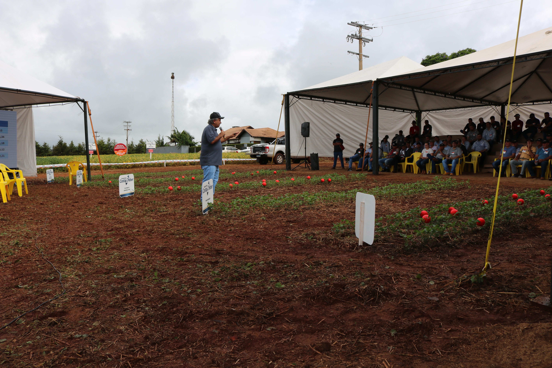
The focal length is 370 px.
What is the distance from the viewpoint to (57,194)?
998 centimetres

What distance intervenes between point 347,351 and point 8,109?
1670cm

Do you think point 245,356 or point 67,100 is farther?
point 67,100

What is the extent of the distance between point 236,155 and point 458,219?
28185 millimetres

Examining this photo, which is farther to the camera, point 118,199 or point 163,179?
point 163,179

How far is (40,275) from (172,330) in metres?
1.95

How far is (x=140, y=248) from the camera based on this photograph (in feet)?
14.8

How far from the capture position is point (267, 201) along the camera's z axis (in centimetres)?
761

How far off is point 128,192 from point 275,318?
24.2ft

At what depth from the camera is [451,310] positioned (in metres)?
2.60

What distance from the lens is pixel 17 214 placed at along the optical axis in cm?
700

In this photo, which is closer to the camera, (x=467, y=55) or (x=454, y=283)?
(x=454, y=283)

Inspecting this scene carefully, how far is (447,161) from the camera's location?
1344 cm

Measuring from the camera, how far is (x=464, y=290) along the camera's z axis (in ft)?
9.48

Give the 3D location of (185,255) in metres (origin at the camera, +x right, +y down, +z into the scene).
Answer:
(-1.03, 0.81, 4.19)

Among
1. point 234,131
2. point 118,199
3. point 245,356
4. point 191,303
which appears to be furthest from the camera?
point 234,131

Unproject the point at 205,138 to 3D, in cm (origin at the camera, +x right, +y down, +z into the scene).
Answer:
(-130, -85, 684)

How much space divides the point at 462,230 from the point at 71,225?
5.80m

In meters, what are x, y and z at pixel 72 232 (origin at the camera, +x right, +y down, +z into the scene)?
(-3.02, 0.72, 5.46)

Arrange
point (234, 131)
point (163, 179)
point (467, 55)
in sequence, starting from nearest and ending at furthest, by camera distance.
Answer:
point (467, 55) < point (163, 179) < point (234, 131)

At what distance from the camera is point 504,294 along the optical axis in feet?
9.04

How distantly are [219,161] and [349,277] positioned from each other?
4.35 metres

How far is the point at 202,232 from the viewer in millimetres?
5238
